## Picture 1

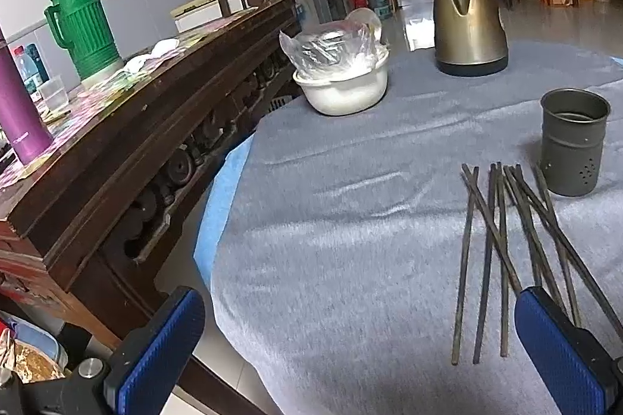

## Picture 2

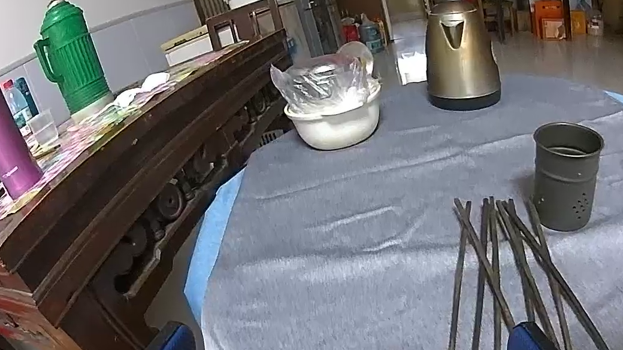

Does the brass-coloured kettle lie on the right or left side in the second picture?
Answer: Right.
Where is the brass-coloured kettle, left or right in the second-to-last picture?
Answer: Right.
